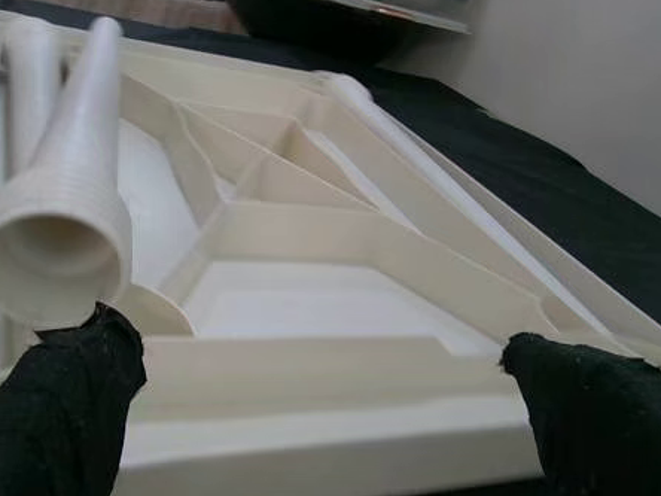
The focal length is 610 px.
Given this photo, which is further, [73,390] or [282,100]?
[282,100]

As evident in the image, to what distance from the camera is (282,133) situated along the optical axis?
18.61 inches

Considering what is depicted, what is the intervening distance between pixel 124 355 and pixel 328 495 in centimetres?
11.4

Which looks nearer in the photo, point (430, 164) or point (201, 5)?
point (430, 164)

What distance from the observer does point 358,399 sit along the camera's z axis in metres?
0.202

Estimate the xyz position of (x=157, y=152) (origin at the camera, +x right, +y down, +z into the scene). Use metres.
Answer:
(-0.117, -0.064, 0.405)

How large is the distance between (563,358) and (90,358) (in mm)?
68

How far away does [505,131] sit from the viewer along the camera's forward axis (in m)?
0.815

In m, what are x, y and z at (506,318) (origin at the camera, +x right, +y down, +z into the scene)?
(0.080, 0.032, 0.280)

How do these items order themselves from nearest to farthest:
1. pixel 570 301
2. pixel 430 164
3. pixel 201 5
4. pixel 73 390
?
pixel 73 390 → pixel 570 301 → pixel 430 164 → pixel 201 5

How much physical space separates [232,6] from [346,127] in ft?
1.853

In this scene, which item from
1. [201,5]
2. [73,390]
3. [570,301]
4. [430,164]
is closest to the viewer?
[73,390]

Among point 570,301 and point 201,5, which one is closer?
point 570,301

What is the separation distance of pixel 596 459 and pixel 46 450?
68 millimetres

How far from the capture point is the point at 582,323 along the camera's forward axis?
257 millimetres

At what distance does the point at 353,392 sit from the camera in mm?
201

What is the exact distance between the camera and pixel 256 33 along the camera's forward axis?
96.6 cm

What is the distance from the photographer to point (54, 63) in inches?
16.38

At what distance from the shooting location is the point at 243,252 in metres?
0.297

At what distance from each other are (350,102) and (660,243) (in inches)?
12.32

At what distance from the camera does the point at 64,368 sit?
74mm

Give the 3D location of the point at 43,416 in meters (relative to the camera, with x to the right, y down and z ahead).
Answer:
(-0.032, 0.019, 0.065)

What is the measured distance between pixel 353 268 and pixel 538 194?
34.1 cm
